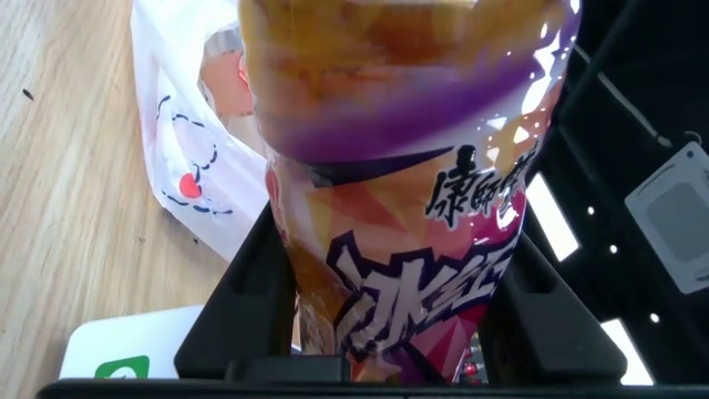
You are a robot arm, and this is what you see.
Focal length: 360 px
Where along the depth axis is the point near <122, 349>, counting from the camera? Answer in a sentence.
The depth of the point near <122, 349> is 12.2 centimetres.
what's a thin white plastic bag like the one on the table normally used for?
It's normally used for carrying shopping or other small items.
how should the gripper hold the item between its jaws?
Firmly, but without crushing it.
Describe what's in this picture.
A gripper's black jaws are around a drink bottle with a colourful Chinese label, with a white plastic bag on a wood-look surface to the left and a dark area with bright lights to the right.
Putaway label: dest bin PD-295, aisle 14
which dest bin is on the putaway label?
The dest bin is PD-295.
